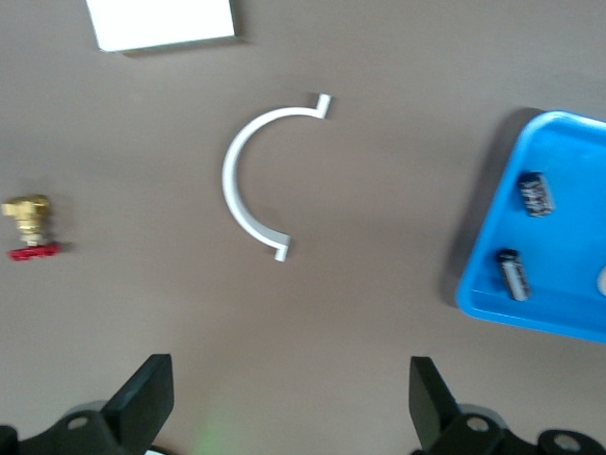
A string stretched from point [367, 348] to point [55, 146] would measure 0.469 m.
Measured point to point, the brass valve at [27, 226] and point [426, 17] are 0.510 m apart.
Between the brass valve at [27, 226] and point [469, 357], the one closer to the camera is the brass valve at [27, 226].
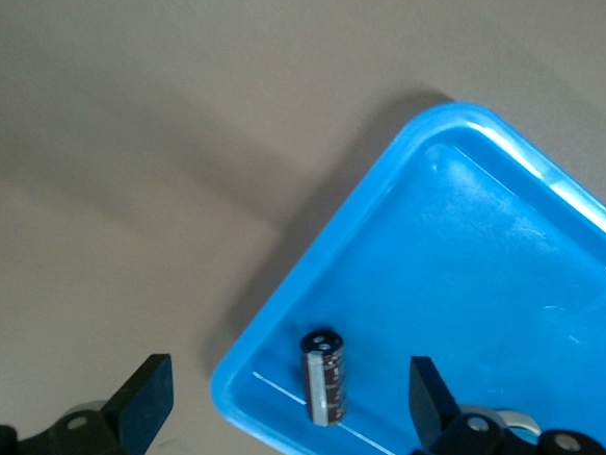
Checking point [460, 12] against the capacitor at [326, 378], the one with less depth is point [460, 12].
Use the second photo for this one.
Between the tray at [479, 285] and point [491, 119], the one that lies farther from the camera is the tray at [479, 285].
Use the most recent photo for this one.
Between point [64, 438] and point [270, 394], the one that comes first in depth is point [64, 438].
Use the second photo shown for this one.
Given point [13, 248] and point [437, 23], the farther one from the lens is point [13, 248].
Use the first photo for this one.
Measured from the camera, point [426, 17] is 0.415 m away.
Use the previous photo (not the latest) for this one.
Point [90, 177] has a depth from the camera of 0.483 m.
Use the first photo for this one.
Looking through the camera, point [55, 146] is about 0.471 m away.
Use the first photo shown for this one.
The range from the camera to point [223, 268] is 0.523 m.
